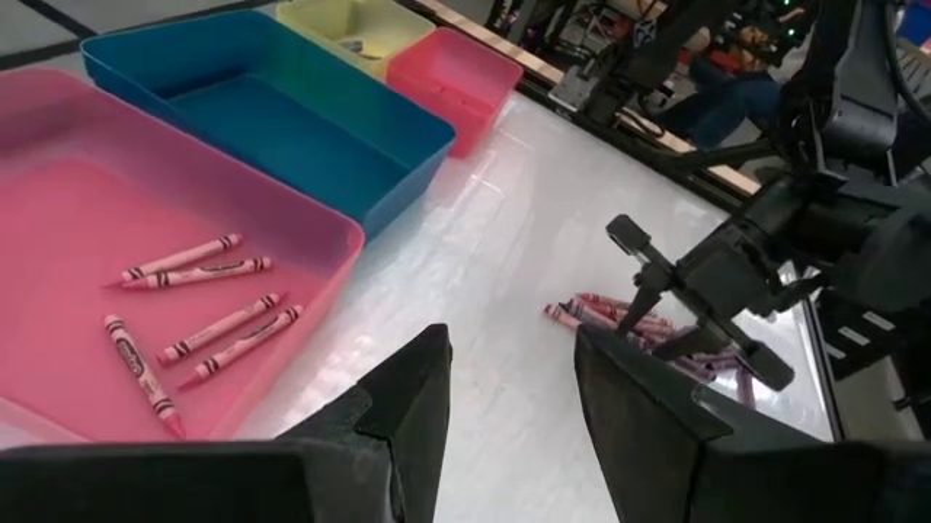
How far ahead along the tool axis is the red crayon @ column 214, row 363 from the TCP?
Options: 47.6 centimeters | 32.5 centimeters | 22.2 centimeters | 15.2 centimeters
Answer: 15.2 centimeters
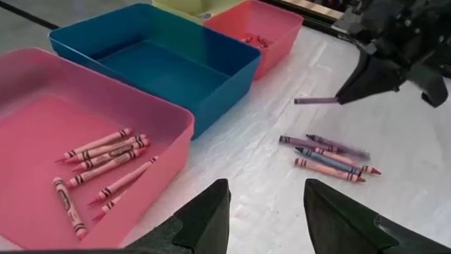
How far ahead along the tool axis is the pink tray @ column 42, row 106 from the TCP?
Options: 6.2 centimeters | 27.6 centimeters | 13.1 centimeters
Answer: 27.6 centimeters
